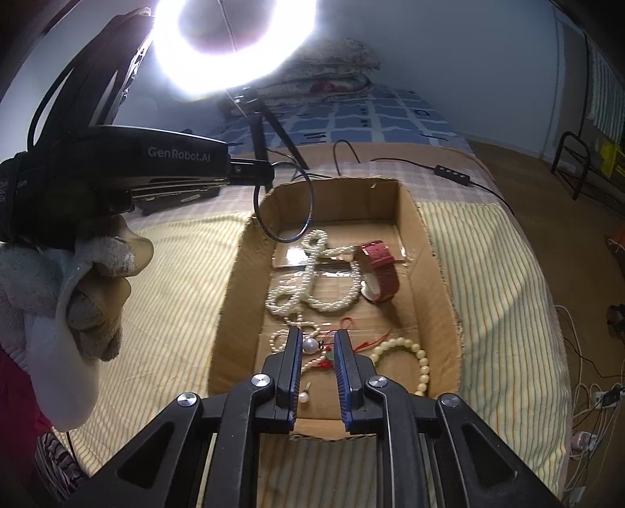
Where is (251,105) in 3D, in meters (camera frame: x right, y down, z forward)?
(-0.104, -0.275, 0.319)

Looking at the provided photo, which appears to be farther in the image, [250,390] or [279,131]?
[279,131]

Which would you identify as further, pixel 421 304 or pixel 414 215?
pixel 414 215

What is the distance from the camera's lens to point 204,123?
87.5cm

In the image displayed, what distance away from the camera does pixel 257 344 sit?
0.725ft

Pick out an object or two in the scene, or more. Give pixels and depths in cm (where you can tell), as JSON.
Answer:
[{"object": "cream bead bracelet", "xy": [421, 359]}, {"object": "open cardboard box", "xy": [411, 207], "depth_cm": 23.7}, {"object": "tangled pearl necklace", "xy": [313, 289]}, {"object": "loose pearl", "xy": [309, 345]}, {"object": "bangle", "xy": [283, 213]}, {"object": "red watch strap", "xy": [381, 270], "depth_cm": 19.6}]

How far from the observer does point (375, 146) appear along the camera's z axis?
1.559 ft

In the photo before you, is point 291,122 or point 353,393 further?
point 291,122

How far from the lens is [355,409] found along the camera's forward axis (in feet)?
0.223

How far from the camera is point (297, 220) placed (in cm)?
32.2

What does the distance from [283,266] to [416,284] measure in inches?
5.91

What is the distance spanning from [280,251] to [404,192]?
16.5 cm

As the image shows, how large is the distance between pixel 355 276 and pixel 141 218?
0.517m

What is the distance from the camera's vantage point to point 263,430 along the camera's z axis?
62 millimetres

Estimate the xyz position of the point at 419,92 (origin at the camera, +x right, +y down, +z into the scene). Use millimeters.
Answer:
(676, -1156, 1119)

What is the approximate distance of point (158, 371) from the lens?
0.220m

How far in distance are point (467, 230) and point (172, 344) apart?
15.80 inches

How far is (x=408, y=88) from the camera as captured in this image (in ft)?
3.645
